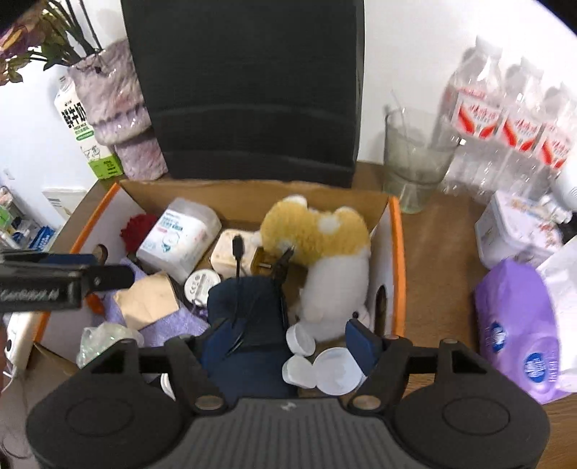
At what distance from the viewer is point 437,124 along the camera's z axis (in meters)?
0.263

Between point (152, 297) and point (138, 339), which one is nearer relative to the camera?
point (138, 339)

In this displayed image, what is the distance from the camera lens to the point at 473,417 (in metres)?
0.042

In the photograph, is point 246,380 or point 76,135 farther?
point 76,135

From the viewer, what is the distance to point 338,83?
18.8 cm

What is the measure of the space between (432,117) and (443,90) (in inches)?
1.61

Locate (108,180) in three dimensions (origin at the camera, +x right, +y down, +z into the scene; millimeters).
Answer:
(-342, -150, 405)

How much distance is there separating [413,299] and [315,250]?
11.3 centimetres

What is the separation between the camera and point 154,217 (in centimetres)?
29.2

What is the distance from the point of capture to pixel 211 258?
247 millimetres

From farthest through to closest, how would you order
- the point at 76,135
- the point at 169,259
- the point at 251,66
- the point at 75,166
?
the point at 75,166
the point at 76,135
the point at 169,259
the point at 251,66

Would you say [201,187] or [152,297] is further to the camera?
[201,187]

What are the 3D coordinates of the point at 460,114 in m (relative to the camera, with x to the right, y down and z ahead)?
(0.189, -0.162, 0.222)

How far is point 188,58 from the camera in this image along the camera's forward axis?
198mm

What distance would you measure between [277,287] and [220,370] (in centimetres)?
8.6

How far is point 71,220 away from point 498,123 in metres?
0.656

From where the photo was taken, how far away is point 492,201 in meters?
0.241

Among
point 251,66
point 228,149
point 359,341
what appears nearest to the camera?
point 359,341

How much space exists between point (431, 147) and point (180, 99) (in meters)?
0.267

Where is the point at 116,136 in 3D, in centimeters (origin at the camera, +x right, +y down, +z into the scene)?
(-23.8, -16.9, 28.2)

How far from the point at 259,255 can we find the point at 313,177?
0.110 m

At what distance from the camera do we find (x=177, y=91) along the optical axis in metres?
0.232

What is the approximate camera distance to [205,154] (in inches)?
11.99
